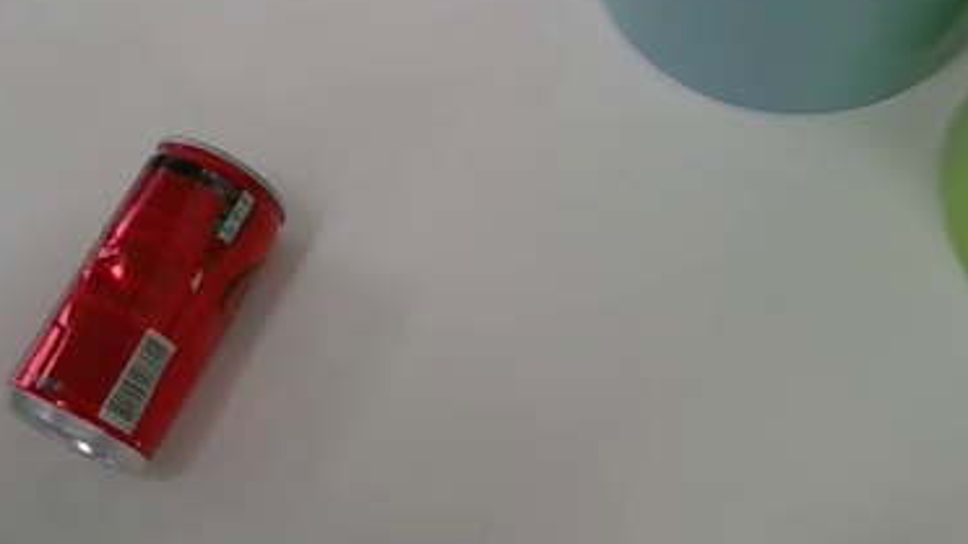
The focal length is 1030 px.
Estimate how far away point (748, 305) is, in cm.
35.3
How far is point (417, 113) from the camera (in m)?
0.401
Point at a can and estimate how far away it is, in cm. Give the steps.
Location: (147, 298)
Edges: (68, 441), (238, 164)
Apparent size = sqrt((238 - 68)**2 + (441 - 164)**2) = 325 px
Physical size ~ 10.6 cm
Distance = focal length * physical size / apparent size = 1030 * 10.6 / 325 = 33.6 cm
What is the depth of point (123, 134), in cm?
41.3
